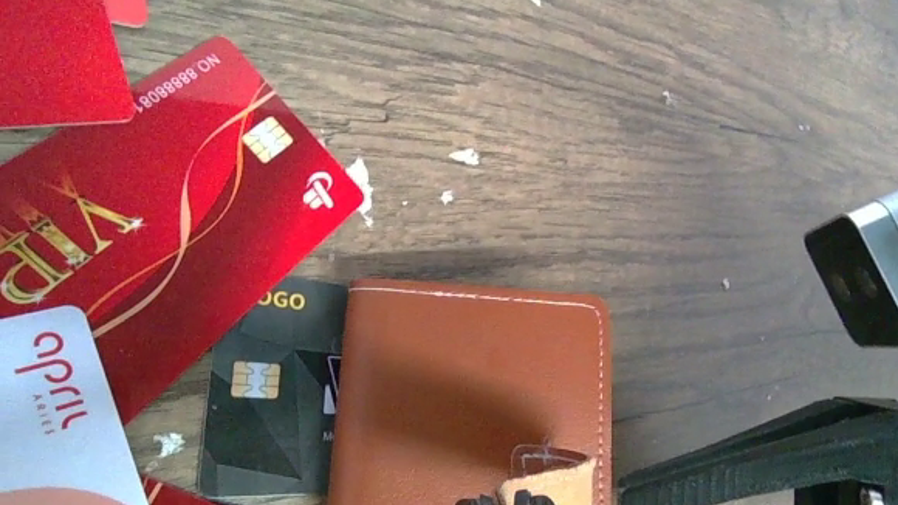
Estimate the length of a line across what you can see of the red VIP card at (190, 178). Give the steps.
Physical size ~ 7.3 cm
Edges: (50, 307), (277, 98)
Size in the image = sqrt((277 - 50)**2 + (307 - 98)**2) = 309 px
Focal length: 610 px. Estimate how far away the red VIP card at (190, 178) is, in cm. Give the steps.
Depth = focal length * physical size / size in the image = 610 * 7.3 / 309 = 14.4 cm
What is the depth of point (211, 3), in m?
0.151
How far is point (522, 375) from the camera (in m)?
0.155
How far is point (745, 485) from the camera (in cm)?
16.1
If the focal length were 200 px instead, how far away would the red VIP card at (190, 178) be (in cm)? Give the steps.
Depth = focal length * physical size / size in the image = 200 * 7.3 / 309 = 4.7 cm
